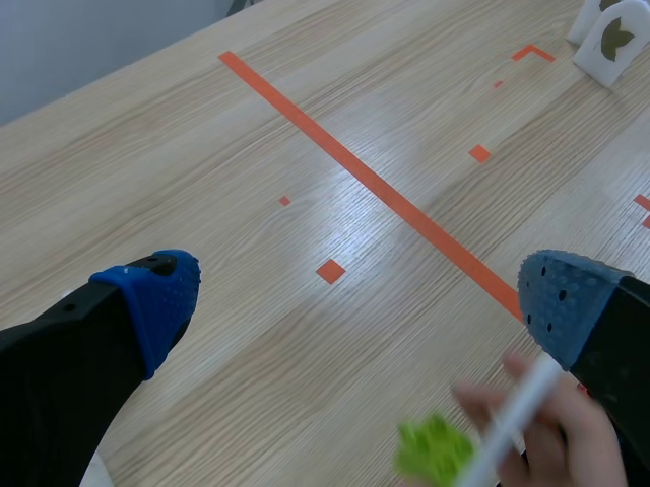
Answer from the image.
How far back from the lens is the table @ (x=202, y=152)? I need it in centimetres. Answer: ~43.1 cm
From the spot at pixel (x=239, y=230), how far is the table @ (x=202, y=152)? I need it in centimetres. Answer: ~11.1 cm
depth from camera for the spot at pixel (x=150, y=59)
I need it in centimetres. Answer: ~50.6 cm
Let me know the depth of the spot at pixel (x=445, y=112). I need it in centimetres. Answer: ~46.1 cm
